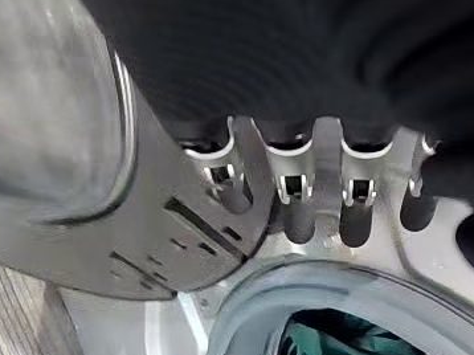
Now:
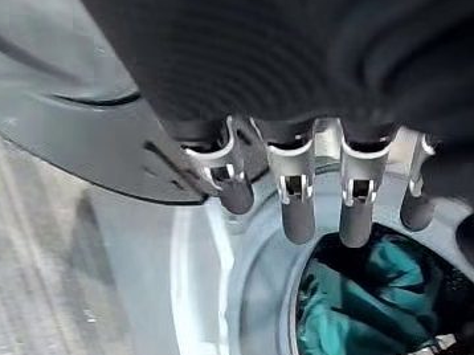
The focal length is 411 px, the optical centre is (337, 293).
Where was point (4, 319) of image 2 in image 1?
out of view
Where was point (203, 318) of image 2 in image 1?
out of view
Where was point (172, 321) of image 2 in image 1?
out of view
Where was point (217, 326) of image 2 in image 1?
out of view
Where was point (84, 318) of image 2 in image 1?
out of view
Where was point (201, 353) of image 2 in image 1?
out of view
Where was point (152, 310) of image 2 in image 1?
out of view
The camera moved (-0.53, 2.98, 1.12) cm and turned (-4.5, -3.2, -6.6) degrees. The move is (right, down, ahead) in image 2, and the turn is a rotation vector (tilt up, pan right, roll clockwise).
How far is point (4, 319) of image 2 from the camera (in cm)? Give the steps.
In image 1: out of view, so can't triangulate
Estimated depth ≈ 51.8 cm
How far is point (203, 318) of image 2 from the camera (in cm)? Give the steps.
In image 1: out of view, so can't triangulate
Estimated depth ≈ 42.4 cm
